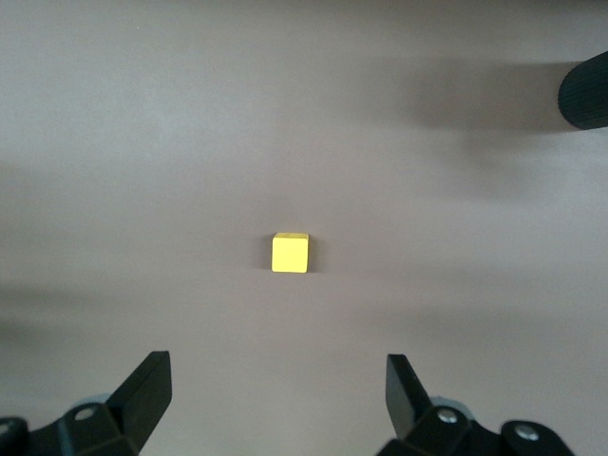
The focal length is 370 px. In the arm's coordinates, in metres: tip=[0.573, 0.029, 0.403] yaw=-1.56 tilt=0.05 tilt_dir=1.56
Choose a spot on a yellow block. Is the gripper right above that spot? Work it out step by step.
Yellow block: pixel (290, 246)
Where the gripper would land: (308, 243)
Gap right in the picture ≈ -0.025 m
Gap up in the picture ≈ -0.005 m
Picture right, in the arm's axes = (cos(yaw), sin(yaw)) = (cos(-1.56), sin(-1.56)) = (0.011, -1.000)
Picture up, in the arm's axes = (-sin(yaw), cos(yaw)) = (1.000, 0.011)
Move = gap right × picture right + gap up × picture up = -0.025 × (0.011, -1.000) + (-0.005) × (1.000, 0.011) = (-0.005, 0.025) m
Goal = tip + move = (0.573, 0.029) + (-0.005, 0.025) = (0.568, 0.054) m
Distance to move = √((-0.005)² + 0.025²) = 0.025 m
Lined up (within 0.02 m)? 0.025 ≥ 0.02, so no
